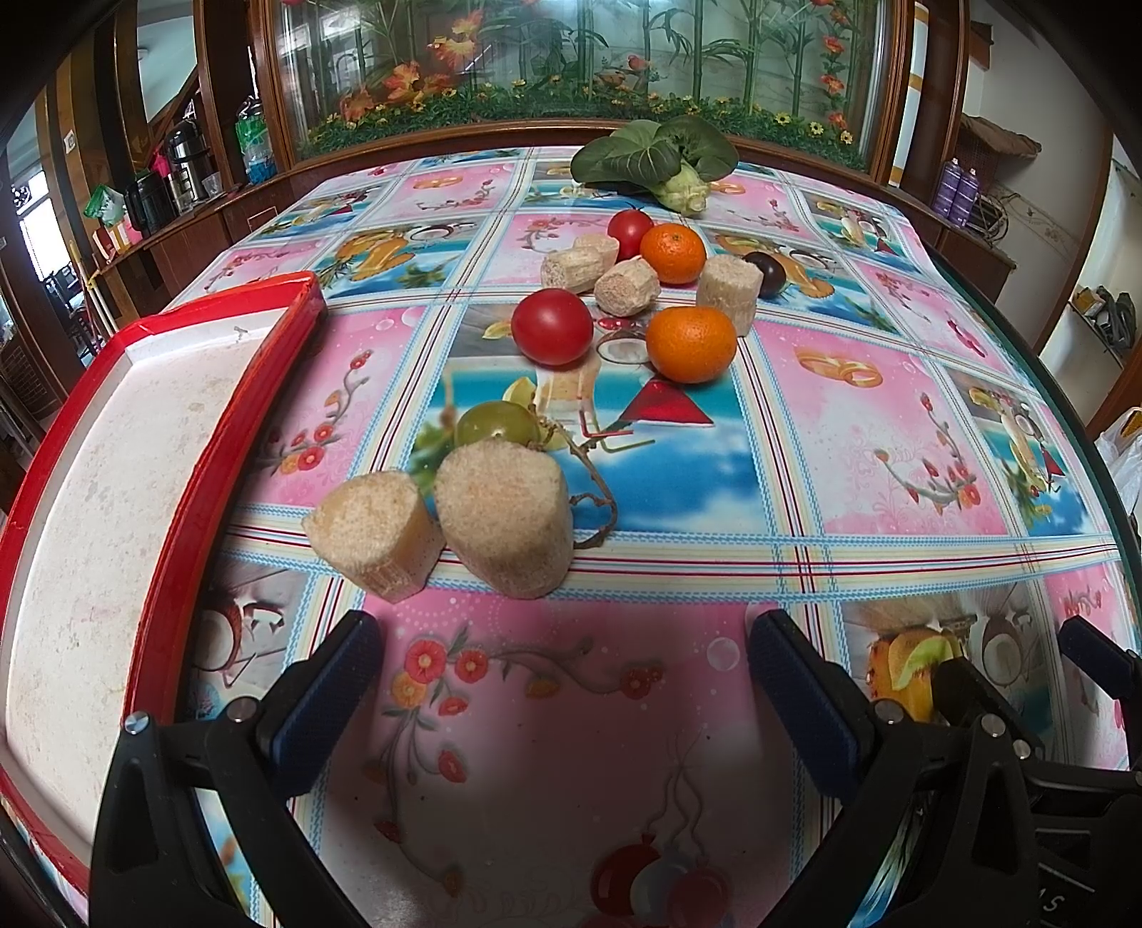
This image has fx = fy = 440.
shallower of the leafy green cabbage and the red tomato = the red tomato
the green grape observed depth = 4.8 inches
the red tomato real width = 1.2 inches
